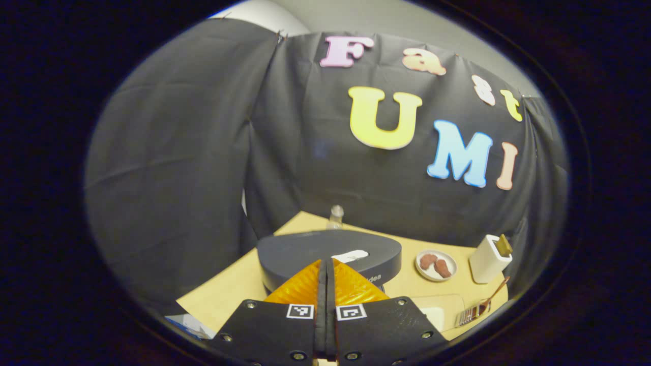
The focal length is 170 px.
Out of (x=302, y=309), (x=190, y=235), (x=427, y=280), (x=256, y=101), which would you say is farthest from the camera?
(x=256, y=101)

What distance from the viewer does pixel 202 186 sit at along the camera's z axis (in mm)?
625

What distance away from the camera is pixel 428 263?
1.692ft

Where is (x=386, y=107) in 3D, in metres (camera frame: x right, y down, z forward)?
(0.288, -0.433, 0.643)

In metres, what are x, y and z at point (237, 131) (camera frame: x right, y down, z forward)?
(-0.471, -0.339, 0.733)

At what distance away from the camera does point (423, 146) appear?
635mm

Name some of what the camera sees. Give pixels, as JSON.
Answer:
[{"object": "dark grey rice cooker", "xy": [305, 252]}]

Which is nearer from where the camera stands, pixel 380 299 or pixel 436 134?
pixel 380 299

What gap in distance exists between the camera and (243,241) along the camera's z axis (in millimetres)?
931

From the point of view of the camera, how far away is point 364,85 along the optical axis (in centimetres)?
63.8

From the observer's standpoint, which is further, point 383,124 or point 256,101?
point 256,101

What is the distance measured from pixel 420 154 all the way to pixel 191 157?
1058 millimetres

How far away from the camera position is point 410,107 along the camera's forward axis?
23.61 inches

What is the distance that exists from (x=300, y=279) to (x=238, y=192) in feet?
2.851

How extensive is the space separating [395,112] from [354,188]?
1.564 ft

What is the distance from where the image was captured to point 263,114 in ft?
2.558

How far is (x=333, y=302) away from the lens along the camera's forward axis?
0.075 m

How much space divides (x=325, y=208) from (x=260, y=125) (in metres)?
0.650
